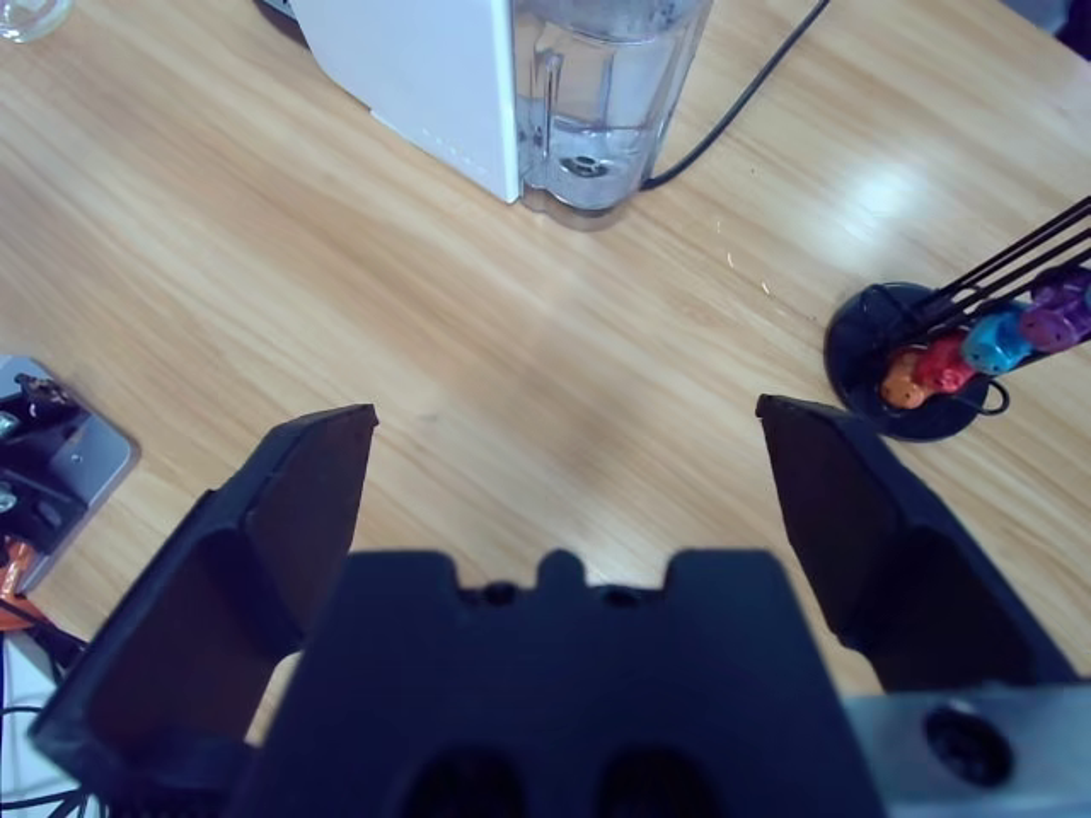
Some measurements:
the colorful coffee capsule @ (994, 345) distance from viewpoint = 23.6cm
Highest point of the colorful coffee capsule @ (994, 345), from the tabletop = 11.0cm
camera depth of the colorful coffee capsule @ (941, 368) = 27.1cm
